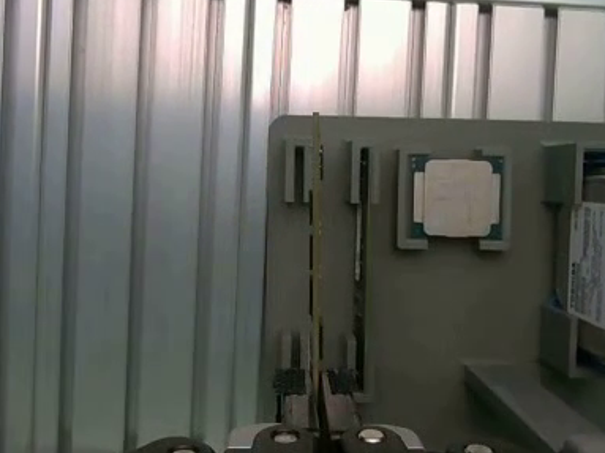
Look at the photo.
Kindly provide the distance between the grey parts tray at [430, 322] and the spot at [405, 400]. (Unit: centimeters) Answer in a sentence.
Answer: As the crow flies, the grey parts tray at [430, 322] to the spot at [405, 400] is 4.8 centimetres.
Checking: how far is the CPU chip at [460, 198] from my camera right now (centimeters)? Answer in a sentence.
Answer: The distance between the camera and the CPU chip at [460, 198] comes out to 35.1 centimetres.
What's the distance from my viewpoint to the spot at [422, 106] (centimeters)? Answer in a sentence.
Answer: The depth of the spot at [422, 106] is 36.8 centimetres.
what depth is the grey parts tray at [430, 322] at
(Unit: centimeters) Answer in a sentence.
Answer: From the viewpoint of this photo, the grey parts tray at [430, 322] is 36.7 centimetres away.
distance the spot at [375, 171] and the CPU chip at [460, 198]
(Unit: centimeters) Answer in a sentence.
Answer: Going straight from the spot at [375, 171] to the CPU chip at [460, 198] covers 5.2 centimetres.
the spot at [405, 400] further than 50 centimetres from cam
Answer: nope
